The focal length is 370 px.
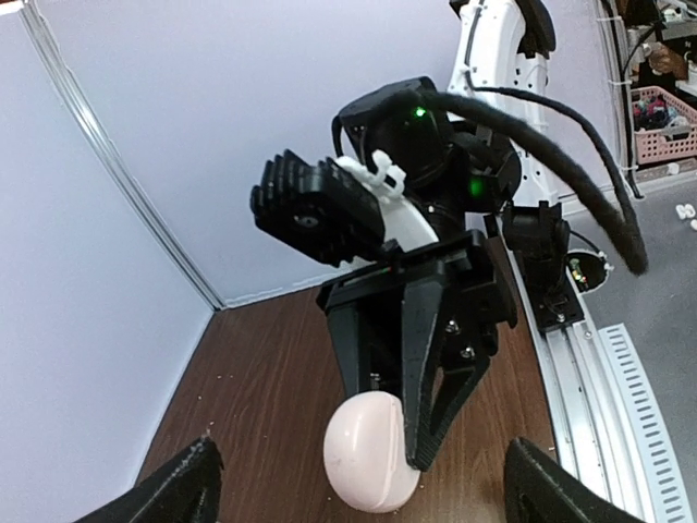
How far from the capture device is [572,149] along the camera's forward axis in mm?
580

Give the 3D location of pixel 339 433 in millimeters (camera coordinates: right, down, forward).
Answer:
(-7, 60, 129)

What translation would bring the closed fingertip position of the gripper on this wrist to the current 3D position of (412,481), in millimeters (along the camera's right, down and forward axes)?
(21, 30, 36)

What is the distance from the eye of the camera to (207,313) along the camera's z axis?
91.4cm

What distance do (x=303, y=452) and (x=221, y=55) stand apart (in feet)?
2.206

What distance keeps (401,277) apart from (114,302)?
0.718 m

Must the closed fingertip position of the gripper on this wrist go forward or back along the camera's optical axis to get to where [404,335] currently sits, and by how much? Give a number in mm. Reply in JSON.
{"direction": "forward", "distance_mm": 60}

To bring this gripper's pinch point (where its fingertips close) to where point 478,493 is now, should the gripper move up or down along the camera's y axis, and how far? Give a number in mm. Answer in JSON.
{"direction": "down", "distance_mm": 186}

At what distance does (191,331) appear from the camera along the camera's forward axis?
83.9 centimetres

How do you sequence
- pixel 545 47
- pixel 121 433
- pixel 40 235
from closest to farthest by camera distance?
pixel 545 47 → pixel 40 235 → pixel 121 433

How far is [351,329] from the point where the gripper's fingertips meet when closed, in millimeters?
84

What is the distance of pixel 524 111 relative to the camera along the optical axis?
14.73 inches

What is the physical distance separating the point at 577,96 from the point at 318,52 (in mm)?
457

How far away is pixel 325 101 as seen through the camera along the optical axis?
1.955ft

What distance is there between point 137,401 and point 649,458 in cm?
84.8

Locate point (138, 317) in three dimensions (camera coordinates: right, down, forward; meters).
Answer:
(-0.480, 0.099, 0.703)

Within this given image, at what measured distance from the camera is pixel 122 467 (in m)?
0.540

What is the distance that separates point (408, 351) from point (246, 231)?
70.6cm

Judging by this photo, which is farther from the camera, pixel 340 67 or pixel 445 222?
pixel 340 67

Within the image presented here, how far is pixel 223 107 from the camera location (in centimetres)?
61.7

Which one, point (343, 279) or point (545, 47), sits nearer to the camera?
point (343, 279)

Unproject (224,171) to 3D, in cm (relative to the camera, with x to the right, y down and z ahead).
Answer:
(-27.4, -20.8, 70.4)

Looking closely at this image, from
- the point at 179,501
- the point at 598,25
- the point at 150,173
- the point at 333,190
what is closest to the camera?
the point at 179,501

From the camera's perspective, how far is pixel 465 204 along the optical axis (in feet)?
0.867

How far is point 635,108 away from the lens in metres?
0.630

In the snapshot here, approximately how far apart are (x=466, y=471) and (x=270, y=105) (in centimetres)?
64.7
